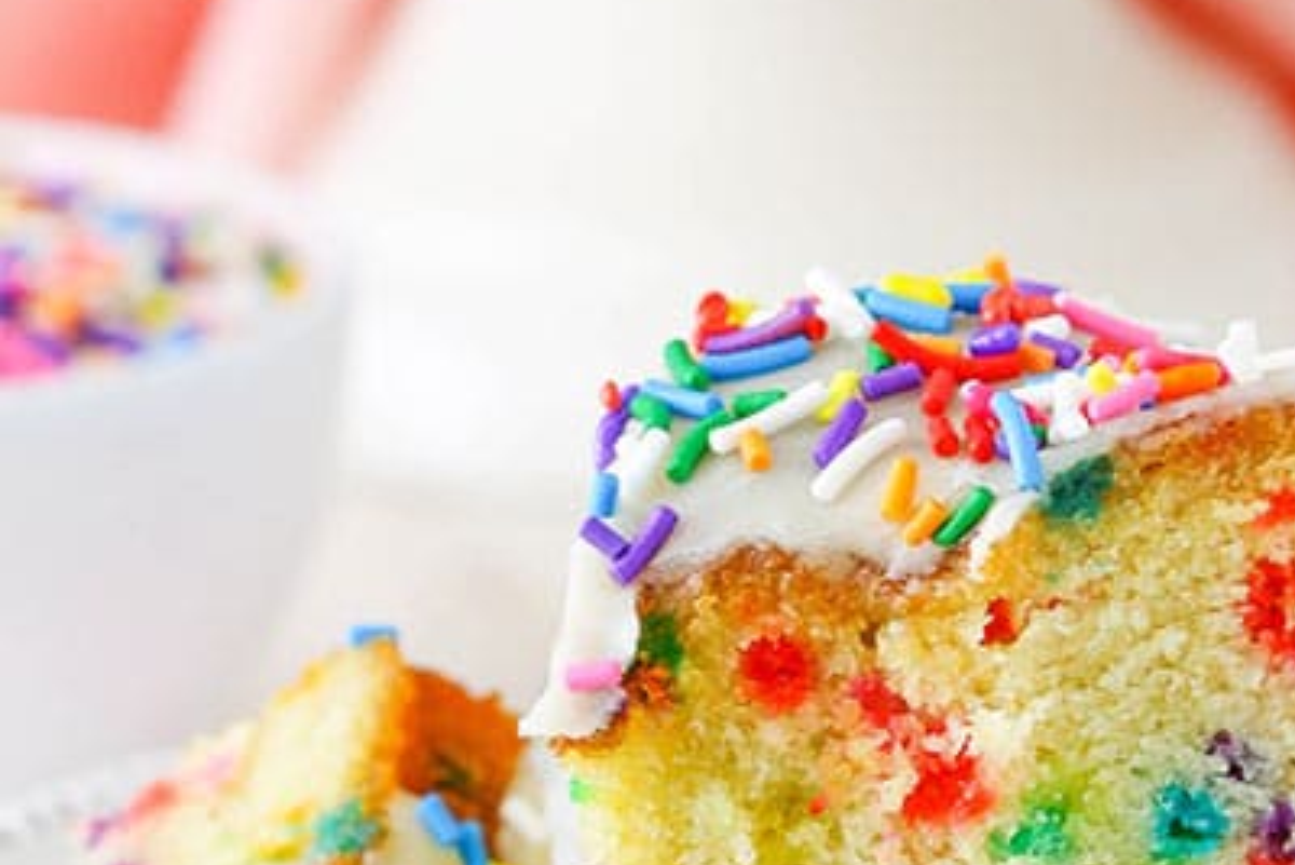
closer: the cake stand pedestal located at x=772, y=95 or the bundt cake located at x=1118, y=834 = the bundt cake
